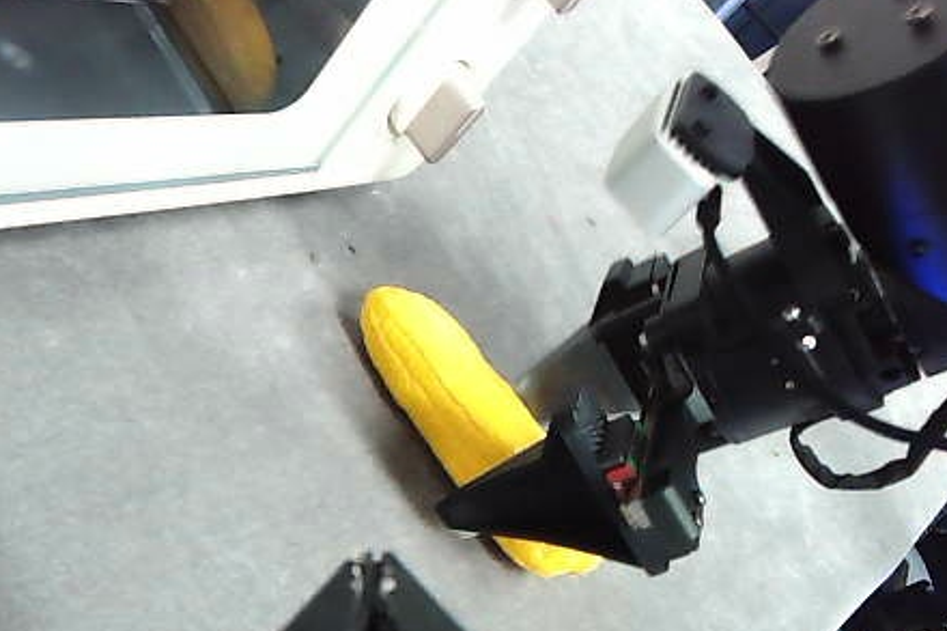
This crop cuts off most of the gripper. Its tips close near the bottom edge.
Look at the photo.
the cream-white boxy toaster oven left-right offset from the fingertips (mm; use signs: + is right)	-87
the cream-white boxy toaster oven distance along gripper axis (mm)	237
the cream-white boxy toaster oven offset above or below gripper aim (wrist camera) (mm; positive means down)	-51
